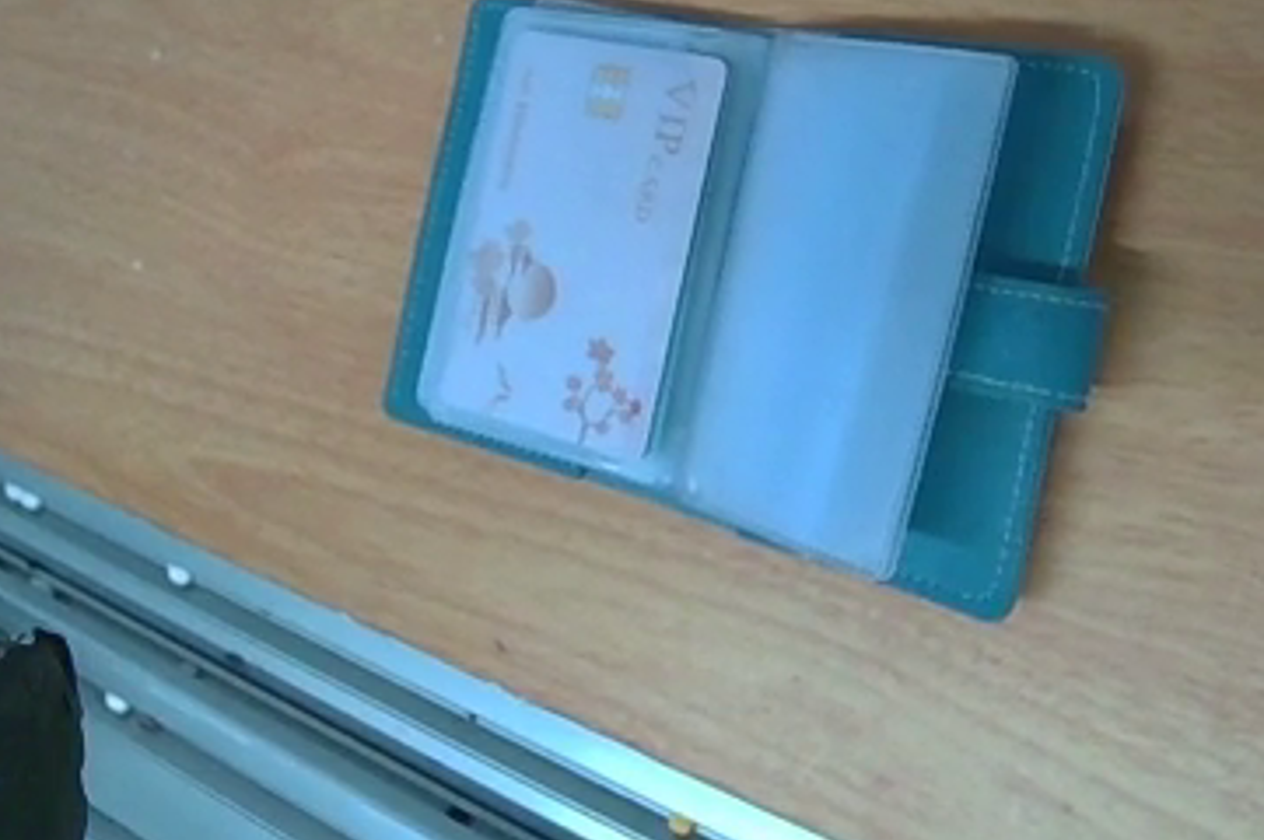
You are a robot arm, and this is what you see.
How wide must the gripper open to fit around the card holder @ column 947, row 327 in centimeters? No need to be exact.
about 10 cm
